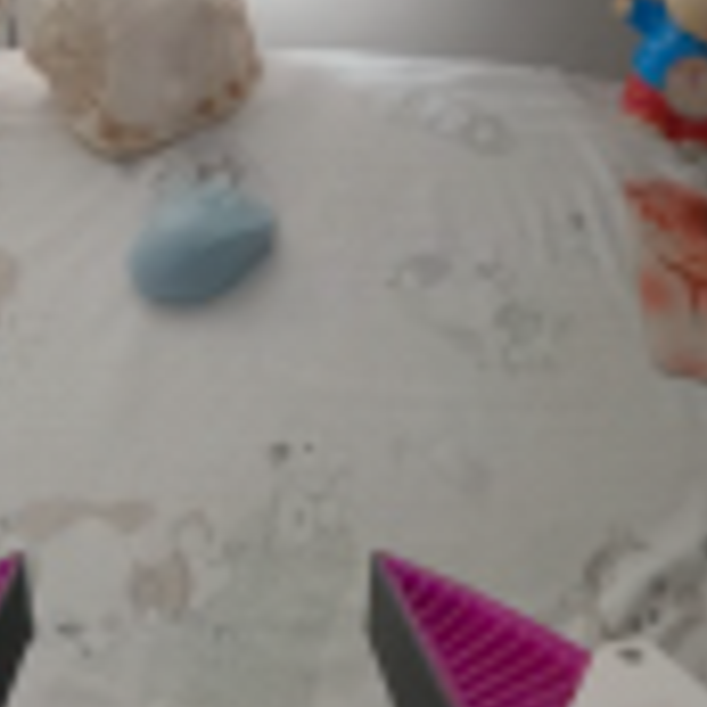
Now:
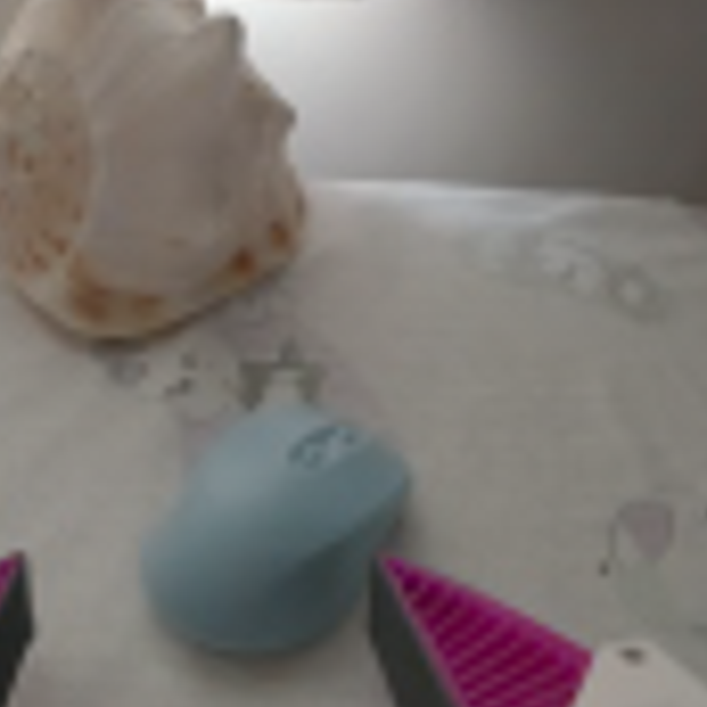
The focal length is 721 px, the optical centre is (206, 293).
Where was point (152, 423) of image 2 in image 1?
[142, 196]
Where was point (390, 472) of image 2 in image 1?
[262, 215]
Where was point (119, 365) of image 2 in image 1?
[127, 167]
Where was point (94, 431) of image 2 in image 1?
[111, 202]
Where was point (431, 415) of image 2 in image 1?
[305, 197]
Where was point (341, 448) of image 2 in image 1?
[234, 200]
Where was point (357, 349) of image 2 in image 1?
[270, 160]
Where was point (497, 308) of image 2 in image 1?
[372, 138]
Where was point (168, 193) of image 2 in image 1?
[153, 70]
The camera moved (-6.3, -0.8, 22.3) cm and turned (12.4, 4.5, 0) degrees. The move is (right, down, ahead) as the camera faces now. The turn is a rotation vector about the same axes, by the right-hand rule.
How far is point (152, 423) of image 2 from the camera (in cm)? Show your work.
In image 1: (142, 196)
Lens distortion: small
Corrected for the turn = (142, 196) rotated by (-12.4, -4.5, 0) degrees = (85, 353)
Parallax in y = 353 - 423 = -70 px
Pixels from centre = 353 - 293 = 60 px
Depth = (focal length × move down - pixels from centre × move ahead) / parallax = (721 × (-0.8) - 60 × 22.3) / (-70) = (-576.8 - 1338) / (-70) = -1914.8 / (-70) = 27.4 cm
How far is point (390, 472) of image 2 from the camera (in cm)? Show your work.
In image 1: (262, 215)
Lens distortion: too large to triangulate
Depth by eye ≈ 21.9 cm
